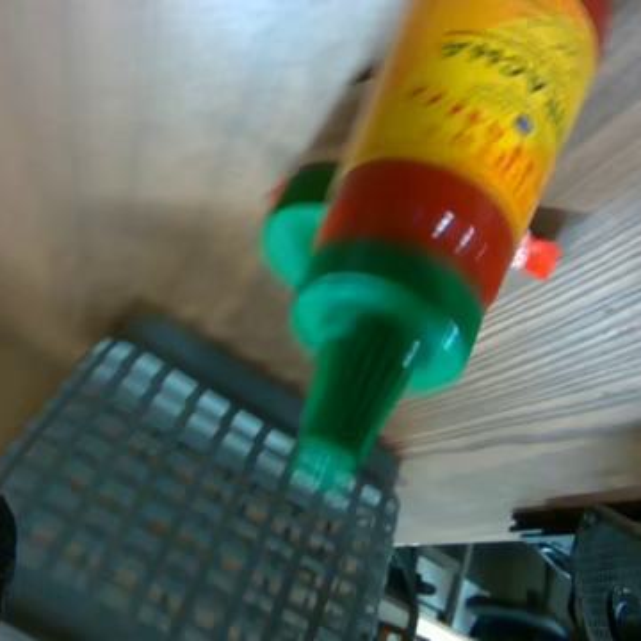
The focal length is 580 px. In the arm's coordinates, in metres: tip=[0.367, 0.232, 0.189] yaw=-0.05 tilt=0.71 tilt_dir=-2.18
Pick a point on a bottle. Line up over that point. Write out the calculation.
Bottle: pixel (463, 130)
Where the gripper would land: (346, 409)
Offset right in the image ≈ 0.000 m
Offset up in the image ≈ 0.014 m
Image right, in the arm's axes = (cos(yaw), sin(yaw)) = (cos(-0.05), sin(-0.05)) = (0.999, -0.050)
Image up, in the arm's axes = (-sin(yaw), cos(yaw)) = (0.050, 0.999)
Move = offset right * image right + offset up * image up = 0.000 * (0.999, -0.050) + 0.014 * (0.050, 0.999) = (0.001, 0.014) m
Goal = tip + move = (0.367, 0.232) + (0.001, 0.014) = (0.368, 0.246) m
Length of the move = sqrt(0.001^2 + 0.014^2) = 0.014 m
Lined up before the move (within 0.02 m)? 0.014 < 0.02, so yes
